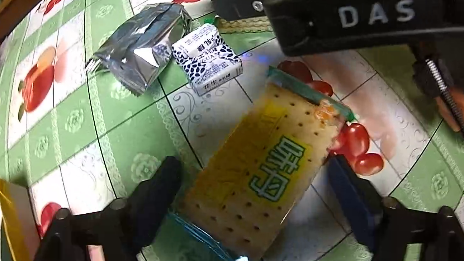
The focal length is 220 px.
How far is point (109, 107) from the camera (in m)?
0.138
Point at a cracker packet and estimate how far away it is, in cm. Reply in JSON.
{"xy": [261, 172], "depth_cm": 10.6}
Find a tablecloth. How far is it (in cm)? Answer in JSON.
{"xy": [128, 115], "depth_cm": 13.5}
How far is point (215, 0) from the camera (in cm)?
10.9
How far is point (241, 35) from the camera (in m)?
0.165
